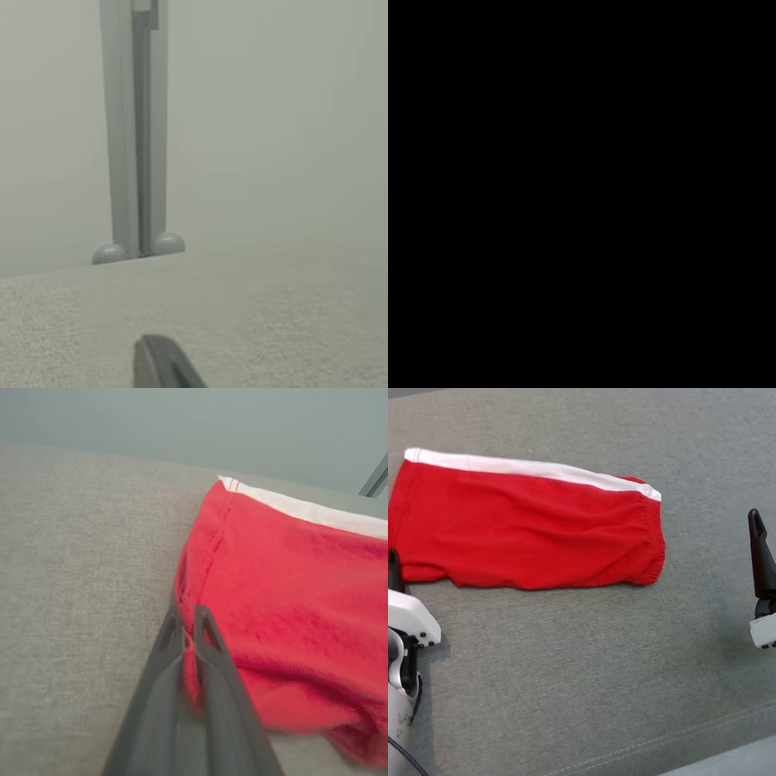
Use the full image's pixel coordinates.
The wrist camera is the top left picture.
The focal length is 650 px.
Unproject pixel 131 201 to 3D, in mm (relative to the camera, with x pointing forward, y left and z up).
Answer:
(728, 68, -9)

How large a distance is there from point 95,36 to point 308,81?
0.23 m

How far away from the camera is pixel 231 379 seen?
0.34 meters

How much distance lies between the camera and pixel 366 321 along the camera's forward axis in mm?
395

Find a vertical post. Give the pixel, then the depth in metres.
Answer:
[148, 38], 0.675 metres

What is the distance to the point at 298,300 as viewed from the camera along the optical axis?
417mm

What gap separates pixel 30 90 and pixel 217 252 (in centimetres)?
28.2

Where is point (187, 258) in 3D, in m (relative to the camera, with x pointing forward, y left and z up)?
(0.471, 0.005, -0.045)

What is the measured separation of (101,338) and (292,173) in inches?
18.21

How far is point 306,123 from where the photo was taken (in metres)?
0.77

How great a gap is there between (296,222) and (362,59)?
188 millimetres

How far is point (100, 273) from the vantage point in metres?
0.45

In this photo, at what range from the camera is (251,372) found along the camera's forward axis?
340mm

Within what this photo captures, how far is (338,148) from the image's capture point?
31.21 inches

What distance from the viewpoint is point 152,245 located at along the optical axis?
2.465 feet
